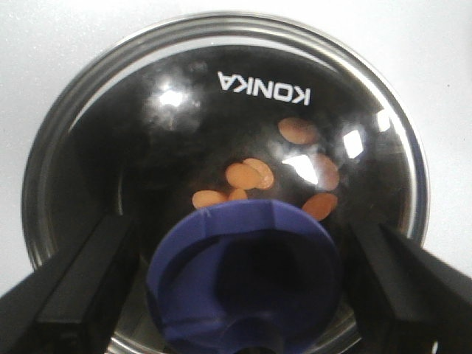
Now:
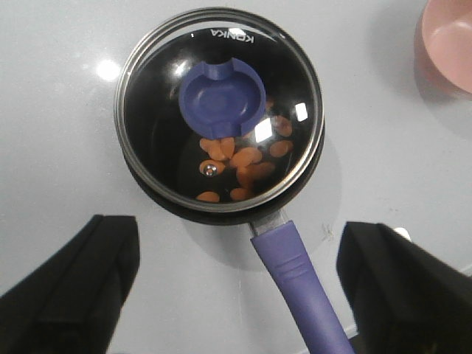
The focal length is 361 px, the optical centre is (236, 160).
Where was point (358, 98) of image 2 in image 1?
[449, 125]
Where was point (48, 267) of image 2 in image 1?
on the gripper
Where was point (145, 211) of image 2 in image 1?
hidden
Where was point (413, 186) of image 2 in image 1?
out of view
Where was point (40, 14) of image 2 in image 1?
out of view
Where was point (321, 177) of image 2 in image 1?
hidden
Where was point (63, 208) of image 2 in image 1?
out of view
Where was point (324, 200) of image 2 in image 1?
hidden
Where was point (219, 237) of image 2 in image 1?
hidden
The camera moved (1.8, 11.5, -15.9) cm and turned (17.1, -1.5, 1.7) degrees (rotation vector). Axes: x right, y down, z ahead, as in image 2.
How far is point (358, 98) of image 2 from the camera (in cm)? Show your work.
In image 1: (449, 125)
Lens distortion: small
With the camera's turn undone = (449, 125) rotated by (-17.1, 1.5, -1.7) degrees = (465, 227)
Disparity in y = 227 - 98 = 129 px
Pixels from centre = 227 - 160 = 67 px
Depth = (focal length * move down - pixels from centre * move ahead) / disparity = (361 * 11.5 - 67 * (-15.9)) / 129 = (4151.5 - (-1065.3)) / 129 = 5216.8 / 129 = 40.4 cm
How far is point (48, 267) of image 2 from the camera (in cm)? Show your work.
In image 1: it moves with the camera, so can't triangulate
Depth: about 8.2 cm
